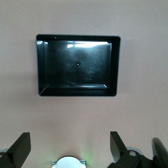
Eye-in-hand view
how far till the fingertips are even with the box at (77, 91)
43.8 centimetres

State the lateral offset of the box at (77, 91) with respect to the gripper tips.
right: 0.9 centimetres

